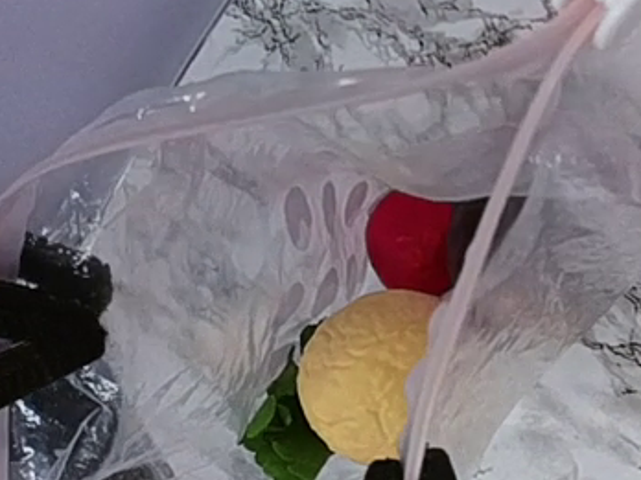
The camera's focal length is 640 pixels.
Give the depth of pixel (54, 263) relative to the camera.
A. 144 mm B. 238 mm
=> A
The green leaf seen at (284, 440) vs pixel (155, 67), which is nearer the lens?
A. the green leaf seen at (284, 440) B. pixel (155, 67)
=> A
Who's closer to the camera, pixel (308, 445) or pixel (93, 319)?
A. pixel (308, 445) B. pixel (93, 319)
=> B
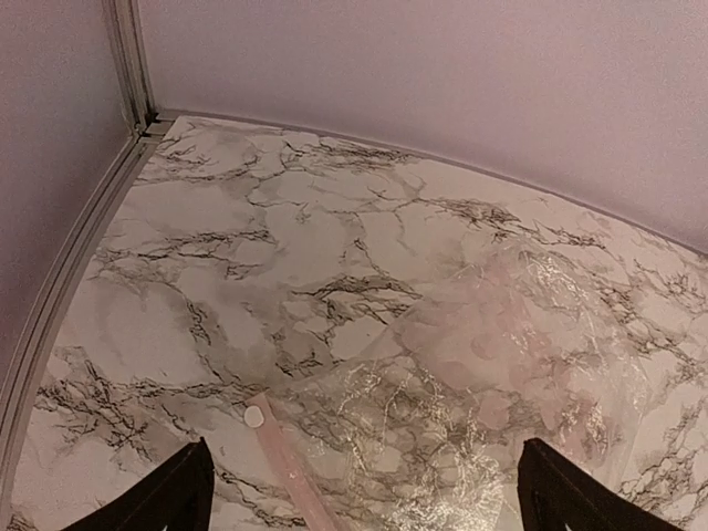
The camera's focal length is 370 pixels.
Give the depth of pixel (593, 377) relative to the camera.
A. 176 mm B. 324 mm
=> B
Pixel (152, 449) vs pixel (570, 58), which is nearer the lens?
A. pixel (152, 449) B. pixel (570, 58)
=> A
Who's closer to the camera, pixel (164, 340) or pixel (417, 306)?
A. pixel (417, 306) B. pixel (164, 340)
=> B
